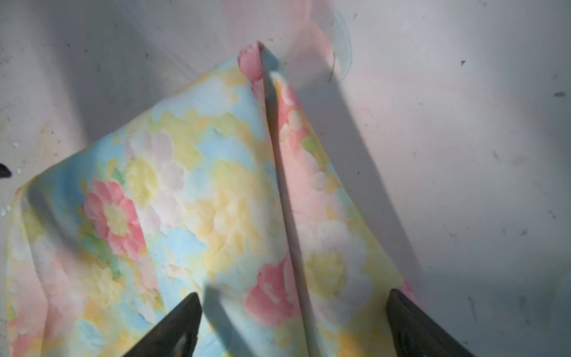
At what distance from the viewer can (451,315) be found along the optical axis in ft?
0.357

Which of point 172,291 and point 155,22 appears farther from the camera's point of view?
point 155,22

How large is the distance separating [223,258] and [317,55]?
12.6 cm

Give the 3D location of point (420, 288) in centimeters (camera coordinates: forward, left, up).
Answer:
(11.2, -7.3, -5.3)

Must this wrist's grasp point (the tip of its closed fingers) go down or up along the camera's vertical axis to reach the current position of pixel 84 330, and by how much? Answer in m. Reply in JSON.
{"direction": "down", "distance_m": 0.038}

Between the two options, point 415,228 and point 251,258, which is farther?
point 415,228

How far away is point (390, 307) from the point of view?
88mm

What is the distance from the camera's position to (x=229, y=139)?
92mm

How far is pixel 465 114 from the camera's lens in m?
0.112

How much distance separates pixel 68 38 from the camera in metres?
0.177

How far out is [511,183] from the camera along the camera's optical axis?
0.106 m

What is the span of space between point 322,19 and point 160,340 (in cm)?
17.4

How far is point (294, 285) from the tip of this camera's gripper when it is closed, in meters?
0.007

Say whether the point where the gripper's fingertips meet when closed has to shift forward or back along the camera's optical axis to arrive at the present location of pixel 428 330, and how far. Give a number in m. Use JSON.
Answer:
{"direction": "back", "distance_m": 0.026}

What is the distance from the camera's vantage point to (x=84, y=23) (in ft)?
0.569

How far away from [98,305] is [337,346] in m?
0.151

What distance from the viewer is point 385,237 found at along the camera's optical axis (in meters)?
0.117

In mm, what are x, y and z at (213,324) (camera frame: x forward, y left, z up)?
(96, 37, -61)

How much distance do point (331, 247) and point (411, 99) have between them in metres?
0.093

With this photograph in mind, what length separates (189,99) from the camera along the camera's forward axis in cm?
9.8

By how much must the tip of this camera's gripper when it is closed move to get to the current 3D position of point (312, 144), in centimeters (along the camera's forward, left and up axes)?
(0.2, -1.2, 6.9)

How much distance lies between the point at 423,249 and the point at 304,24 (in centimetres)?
14.9

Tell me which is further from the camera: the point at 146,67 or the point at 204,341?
the point at 146,67

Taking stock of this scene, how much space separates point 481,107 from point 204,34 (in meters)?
0.184

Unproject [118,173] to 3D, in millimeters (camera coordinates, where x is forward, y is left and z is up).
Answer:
(110, 93, 6)

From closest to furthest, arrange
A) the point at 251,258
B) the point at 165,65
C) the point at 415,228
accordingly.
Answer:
the point at 251,258, the point at 415,228, the point at 165,65

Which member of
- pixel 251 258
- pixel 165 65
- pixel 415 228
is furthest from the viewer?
pixel 165 65
